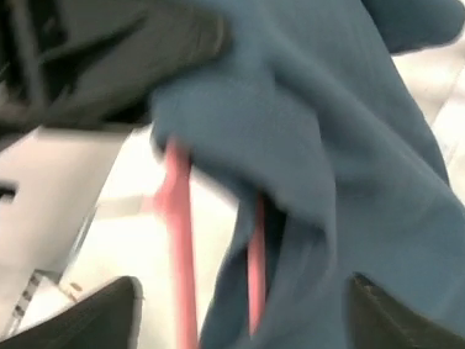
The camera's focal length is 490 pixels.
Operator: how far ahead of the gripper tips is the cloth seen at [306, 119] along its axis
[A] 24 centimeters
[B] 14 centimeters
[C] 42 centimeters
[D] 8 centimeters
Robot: D
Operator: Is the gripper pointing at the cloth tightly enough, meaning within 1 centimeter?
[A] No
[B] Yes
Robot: A
